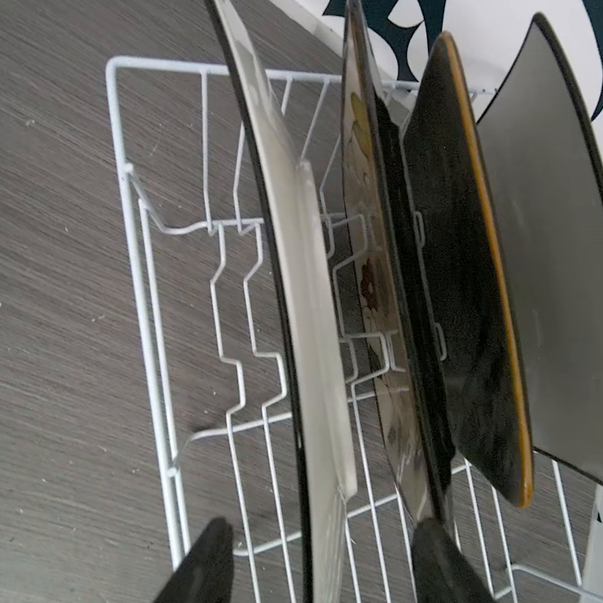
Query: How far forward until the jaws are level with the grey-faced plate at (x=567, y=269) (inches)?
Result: 5.1 in
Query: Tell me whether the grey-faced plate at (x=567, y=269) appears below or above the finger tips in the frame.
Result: Above
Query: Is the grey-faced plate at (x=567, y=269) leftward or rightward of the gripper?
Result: Right
